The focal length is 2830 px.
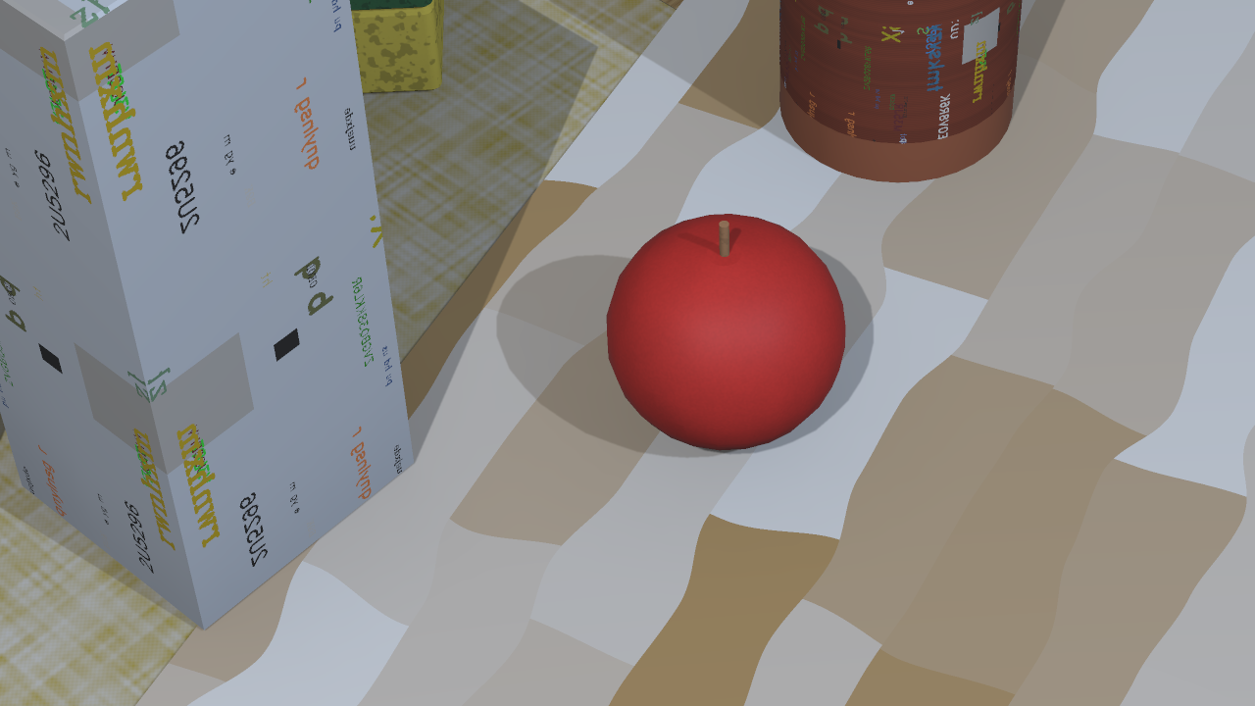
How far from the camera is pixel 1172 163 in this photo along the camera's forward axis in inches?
31.44

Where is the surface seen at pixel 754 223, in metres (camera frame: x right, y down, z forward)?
(0.032, -0.033, 0.713)

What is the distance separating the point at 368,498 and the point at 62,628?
0.083 meters

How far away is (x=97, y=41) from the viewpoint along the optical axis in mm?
565

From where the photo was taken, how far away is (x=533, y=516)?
0.719 meters

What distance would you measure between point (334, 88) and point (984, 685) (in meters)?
0.210

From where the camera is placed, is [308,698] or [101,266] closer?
[101,266]

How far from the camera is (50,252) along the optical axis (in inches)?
24.64

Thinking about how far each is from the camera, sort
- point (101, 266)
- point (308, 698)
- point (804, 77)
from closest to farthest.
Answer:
1. point (101, 266)
2. point (308, 698)
3. point (804, 77)

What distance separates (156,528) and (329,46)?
13.2cm

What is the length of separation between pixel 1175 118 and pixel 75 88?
1.190 feet

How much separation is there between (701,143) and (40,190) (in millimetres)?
251

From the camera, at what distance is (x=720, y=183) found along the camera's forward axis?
0.800 meters

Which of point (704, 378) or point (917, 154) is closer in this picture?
point (704, 378)

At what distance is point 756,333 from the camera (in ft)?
2.272

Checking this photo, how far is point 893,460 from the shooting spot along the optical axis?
72.7 centimetres

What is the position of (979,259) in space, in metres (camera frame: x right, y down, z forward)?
(0.097, -0.026, 0.775)

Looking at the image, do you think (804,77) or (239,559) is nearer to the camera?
(239,559)

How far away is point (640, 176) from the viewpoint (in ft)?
2.633

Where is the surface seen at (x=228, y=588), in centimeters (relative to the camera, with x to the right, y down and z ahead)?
(-9.8, 5.8, 69.6)

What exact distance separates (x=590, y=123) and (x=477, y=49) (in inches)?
1.92

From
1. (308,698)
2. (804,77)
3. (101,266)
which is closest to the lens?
(101,266)

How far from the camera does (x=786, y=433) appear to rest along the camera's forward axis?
720mm
